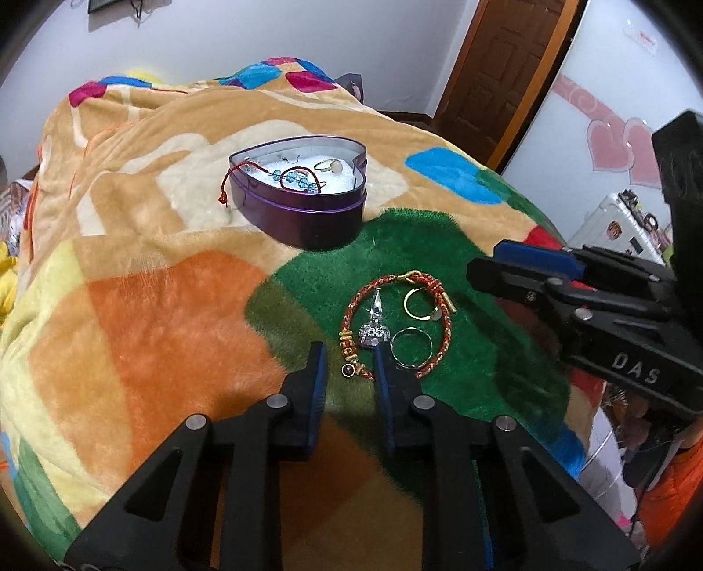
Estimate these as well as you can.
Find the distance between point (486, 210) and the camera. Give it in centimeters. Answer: 20.5 cm
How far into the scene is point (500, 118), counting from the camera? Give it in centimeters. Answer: 135.1 cm
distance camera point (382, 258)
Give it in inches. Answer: 6.2 in
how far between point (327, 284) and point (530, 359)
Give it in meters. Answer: 0.127 m
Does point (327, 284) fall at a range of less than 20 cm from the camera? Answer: Yep
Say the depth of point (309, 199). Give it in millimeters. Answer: 134 mm
